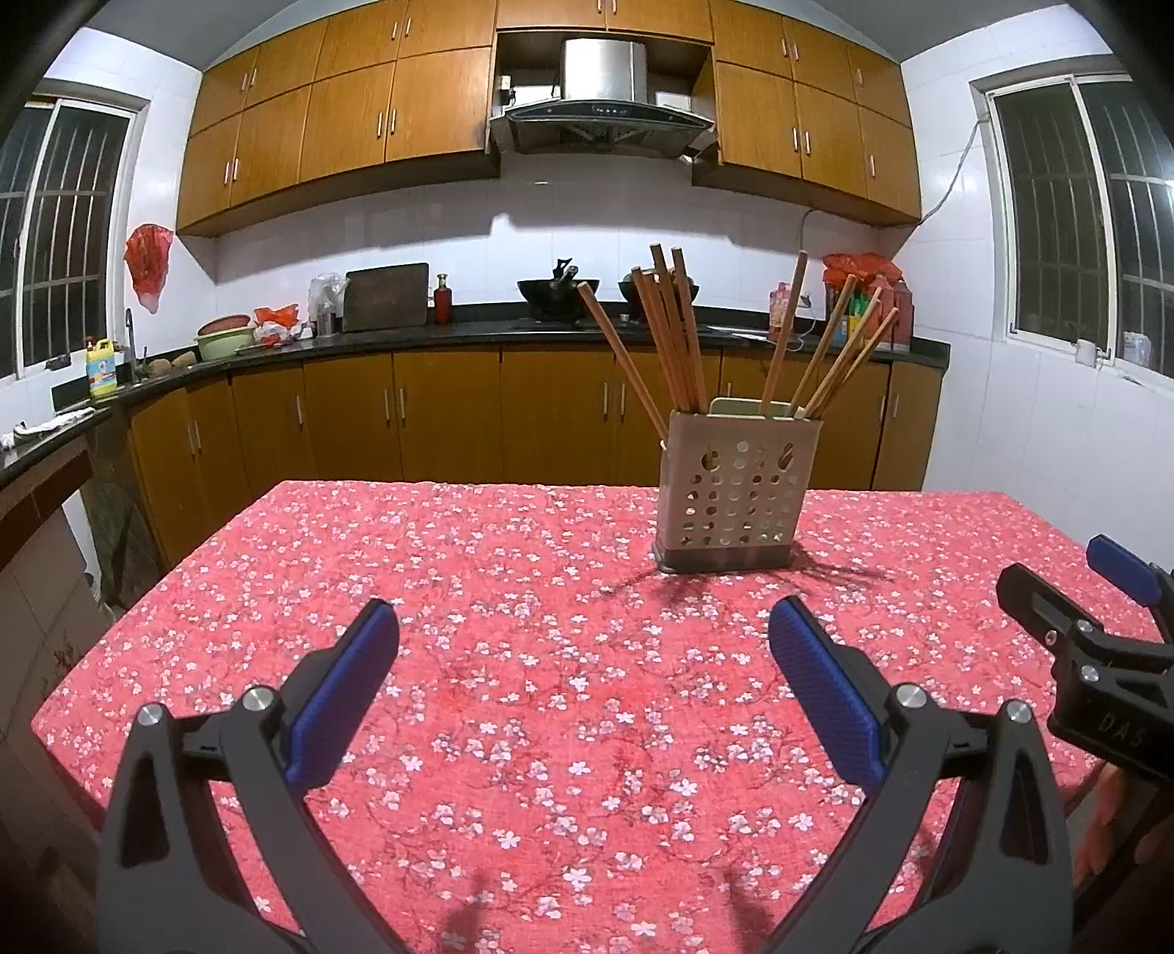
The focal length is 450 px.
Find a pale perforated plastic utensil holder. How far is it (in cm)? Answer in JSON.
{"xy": [735, 472], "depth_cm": 35.0}
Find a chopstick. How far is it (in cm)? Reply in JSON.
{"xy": [829, 395], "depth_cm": 32.8}
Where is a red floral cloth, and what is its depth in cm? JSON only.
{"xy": [585, 756], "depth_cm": 21.0}
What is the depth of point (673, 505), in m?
0.362
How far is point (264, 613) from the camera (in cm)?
28.9
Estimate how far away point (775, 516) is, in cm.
37.1
